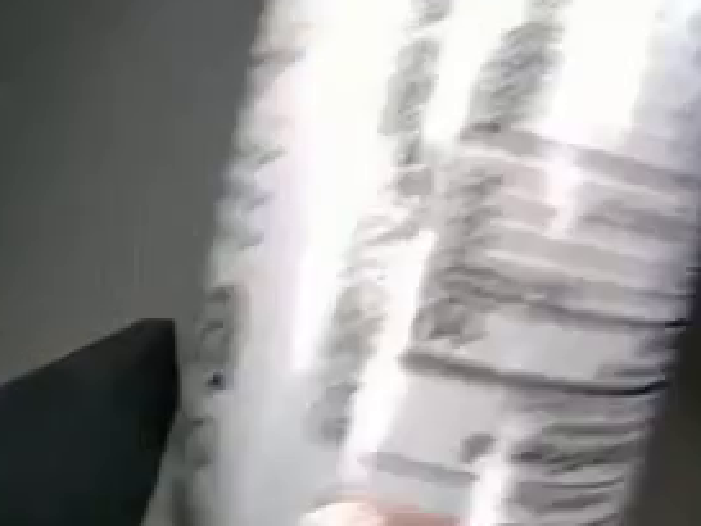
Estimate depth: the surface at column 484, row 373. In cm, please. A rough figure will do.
That's 8 cm.
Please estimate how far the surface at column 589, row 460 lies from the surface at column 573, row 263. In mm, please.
Around 22 mm.
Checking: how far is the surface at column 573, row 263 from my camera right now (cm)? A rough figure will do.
It's roughly 8 cm from the lens.
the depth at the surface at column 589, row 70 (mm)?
Maybe 77 mm.
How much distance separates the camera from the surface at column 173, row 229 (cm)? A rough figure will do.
The camera is 14 cm from the surface at column 173, row 229.
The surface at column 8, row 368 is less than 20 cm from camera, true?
Yes.
